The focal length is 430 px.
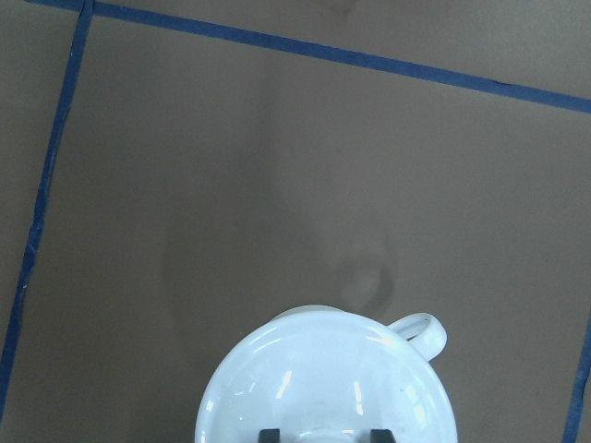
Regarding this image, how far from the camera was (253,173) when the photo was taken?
306 millimetres

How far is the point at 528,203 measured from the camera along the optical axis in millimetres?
298

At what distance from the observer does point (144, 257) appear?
0.307 metres

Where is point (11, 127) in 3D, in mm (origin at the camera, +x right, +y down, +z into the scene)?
(-208, -70, 313)

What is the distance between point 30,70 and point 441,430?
35.0 centimetres

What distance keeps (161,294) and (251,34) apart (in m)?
0.197

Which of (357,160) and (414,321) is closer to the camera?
(414,321)

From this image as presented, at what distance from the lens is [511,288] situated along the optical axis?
0.977ft

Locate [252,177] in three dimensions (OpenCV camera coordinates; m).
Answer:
(-0.031, -0.033, 0.306)

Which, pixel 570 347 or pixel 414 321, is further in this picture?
pixel 570 347

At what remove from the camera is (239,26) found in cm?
30.7

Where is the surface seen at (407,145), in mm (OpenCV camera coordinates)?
(79, -55, 302)

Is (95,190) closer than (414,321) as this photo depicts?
No

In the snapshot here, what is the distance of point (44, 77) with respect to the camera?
0.312m

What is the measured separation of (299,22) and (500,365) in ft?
0.916

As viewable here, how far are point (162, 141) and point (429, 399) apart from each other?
9.47 inches

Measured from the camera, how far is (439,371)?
0.981 ft

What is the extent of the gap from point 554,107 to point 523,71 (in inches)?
1.31

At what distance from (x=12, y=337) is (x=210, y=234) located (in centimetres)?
16.2

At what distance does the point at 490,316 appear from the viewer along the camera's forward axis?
29.8 centimetres

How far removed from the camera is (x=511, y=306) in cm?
29.8
